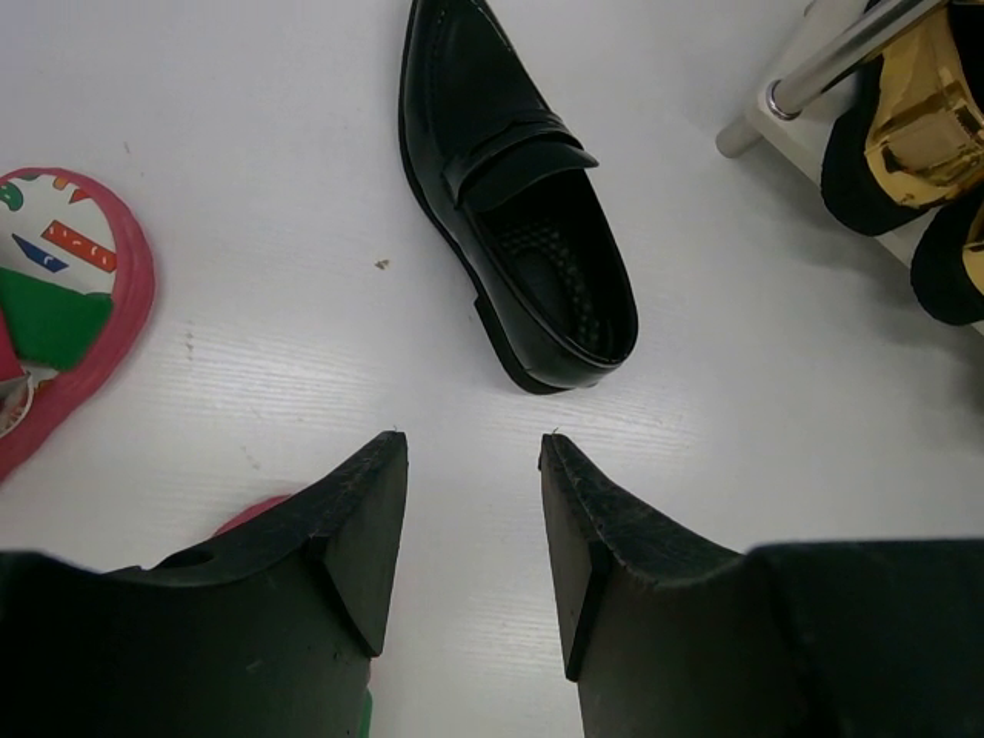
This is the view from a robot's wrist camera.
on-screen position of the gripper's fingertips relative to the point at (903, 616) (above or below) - Above
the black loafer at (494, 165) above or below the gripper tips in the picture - Above
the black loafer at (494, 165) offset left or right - Right: 0.005 m
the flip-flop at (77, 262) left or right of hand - Left
